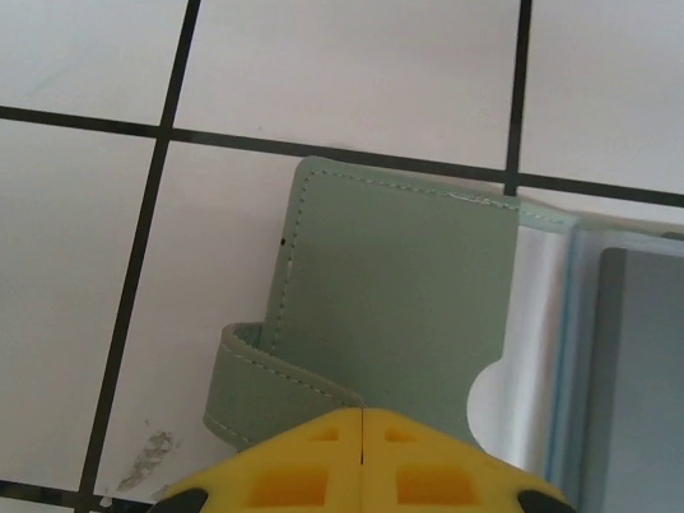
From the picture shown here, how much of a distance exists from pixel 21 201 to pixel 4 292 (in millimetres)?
26

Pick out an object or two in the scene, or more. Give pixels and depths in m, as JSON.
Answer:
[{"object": "grey card", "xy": [683, 388], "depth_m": 0.127}]

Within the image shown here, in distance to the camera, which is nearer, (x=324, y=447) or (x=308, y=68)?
(x=324, y=447)

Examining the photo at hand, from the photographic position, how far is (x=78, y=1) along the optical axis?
15.3cm

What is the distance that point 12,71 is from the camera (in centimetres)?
15.0

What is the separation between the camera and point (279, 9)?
0.493ft

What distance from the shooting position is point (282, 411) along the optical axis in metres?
0.099

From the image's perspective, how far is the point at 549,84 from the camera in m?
0.143

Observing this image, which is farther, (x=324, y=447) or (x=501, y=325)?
(x=501, y=325)

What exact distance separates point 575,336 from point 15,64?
0.583ft

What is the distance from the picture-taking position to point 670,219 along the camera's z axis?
0.135 meters

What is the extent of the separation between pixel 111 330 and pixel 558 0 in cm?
16.0

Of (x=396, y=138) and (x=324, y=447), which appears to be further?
(x=396, y=138)

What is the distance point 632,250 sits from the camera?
0.440 feet

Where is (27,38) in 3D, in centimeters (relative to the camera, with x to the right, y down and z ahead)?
(-9.4, -6.5, 15.2)

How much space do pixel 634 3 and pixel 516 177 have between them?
0.220 feet

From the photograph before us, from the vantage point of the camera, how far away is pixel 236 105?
5.73 inches

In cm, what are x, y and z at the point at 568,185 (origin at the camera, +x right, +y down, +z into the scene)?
(6.3, -2.0, 13.8)
